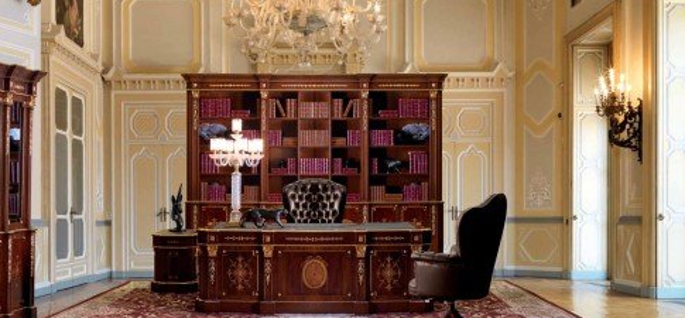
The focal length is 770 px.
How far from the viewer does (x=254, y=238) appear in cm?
762

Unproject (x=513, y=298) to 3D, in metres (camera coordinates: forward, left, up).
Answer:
(9.05, -1.98, -1.63)

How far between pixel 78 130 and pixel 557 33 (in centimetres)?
706

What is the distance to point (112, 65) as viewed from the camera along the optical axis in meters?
11.7

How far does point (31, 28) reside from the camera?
882 cm

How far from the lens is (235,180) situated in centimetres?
802

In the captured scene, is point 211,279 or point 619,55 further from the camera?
point 619,55

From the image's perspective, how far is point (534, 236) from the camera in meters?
11.8

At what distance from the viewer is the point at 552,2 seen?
458 inches

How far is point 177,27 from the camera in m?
11.9

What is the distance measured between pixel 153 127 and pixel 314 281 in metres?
5.25

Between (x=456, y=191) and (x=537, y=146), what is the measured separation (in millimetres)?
1381

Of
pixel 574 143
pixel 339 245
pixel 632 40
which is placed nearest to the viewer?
pixel 339 245

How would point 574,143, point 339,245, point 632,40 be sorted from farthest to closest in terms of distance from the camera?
point 574,143, point 632,40, point 339,245

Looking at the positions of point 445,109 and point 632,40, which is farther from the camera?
point 445,109

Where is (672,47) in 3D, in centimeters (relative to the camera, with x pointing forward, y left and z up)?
(885, -372, 126)

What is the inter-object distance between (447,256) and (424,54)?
6.17 metres

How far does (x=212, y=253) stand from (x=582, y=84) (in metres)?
6.24

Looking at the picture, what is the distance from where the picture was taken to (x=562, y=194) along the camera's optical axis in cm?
1155

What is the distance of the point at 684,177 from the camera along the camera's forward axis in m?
8.84

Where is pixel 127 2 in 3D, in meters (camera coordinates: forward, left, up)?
(11.84, 3.32, 2.42)

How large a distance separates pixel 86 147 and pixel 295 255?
15.3 feet

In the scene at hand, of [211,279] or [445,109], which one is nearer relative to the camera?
[211,279]
